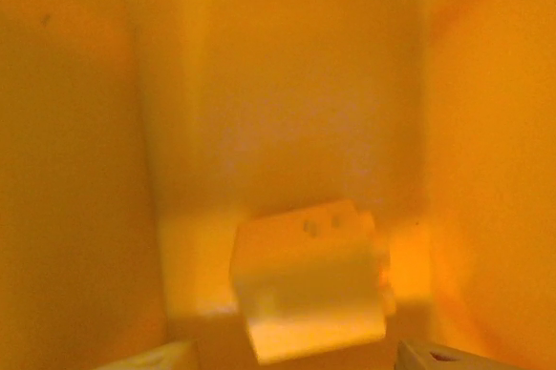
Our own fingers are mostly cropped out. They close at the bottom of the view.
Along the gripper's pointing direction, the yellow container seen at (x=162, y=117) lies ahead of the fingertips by 6.0 cm.
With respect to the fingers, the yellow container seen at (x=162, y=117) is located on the left.
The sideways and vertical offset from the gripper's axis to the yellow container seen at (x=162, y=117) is 4.5 cm to the left and 4.8 cm up.
